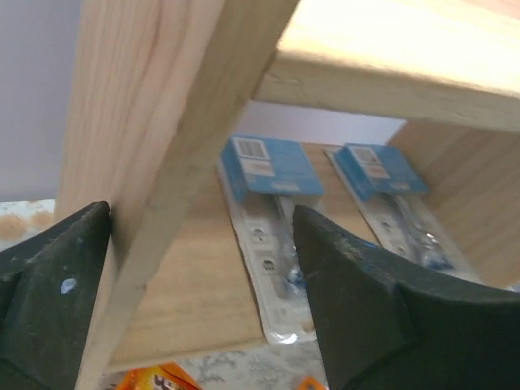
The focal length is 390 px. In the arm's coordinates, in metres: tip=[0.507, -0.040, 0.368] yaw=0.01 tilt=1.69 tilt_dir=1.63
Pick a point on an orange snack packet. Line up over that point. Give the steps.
Orange snack packet: at (163, 382)
Where the gripper would land: (131, 343)
Error right in the image ≈ 0.064 m
Error up in the image ≈ 0.038 m, ignoring height (the point only appears below the landing spot because of the viewpoint)
Image right, in the arm's axes = (cos(yaw), sin(yaw)) = (cos(0.01), sin(0.01)) = (1.000, 0.010)
Image up, in the arm's axes = (-sin(yaw), cos(yaw)) = (-0.010, 1.000)
Move = error right × image right + error up × image up = 0.064 × (1.000, 0.010) + 0.038 × (-0.010, 1.000) = (0.064, 0.039) m
Target = tip + move = (0.507, -0.040) + (0.064, 0.039) = (0.571, -0.001) m
Length of the move = √(0.064² + 0.039²) = 0.075 m
Lined up already (within 0.02 m)? 0.075 ≥ 0.02, so no
